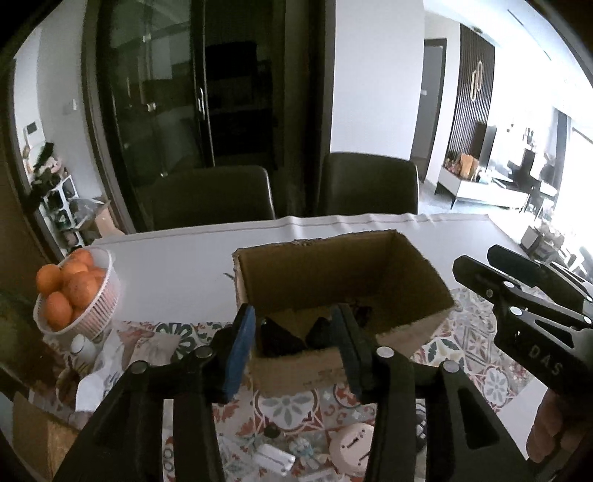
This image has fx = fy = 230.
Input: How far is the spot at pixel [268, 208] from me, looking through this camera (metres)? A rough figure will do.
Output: 0.62 meters.
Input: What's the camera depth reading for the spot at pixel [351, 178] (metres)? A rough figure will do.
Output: 0.74 meters.
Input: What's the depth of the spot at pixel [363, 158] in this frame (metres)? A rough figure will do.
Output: 0.72 meters.
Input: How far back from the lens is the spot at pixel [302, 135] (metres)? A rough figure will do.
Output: 1.40 meters.
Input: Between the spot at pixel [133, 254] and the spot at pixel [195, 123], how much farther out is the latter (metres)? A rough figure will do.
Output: 0.65 meters.
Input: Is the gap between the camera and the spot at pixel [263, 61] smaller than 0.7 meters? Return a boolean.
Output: False
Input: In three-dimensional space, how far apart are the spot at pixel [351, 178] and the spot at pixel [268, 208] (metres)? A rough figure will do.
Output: 0.32 meters.
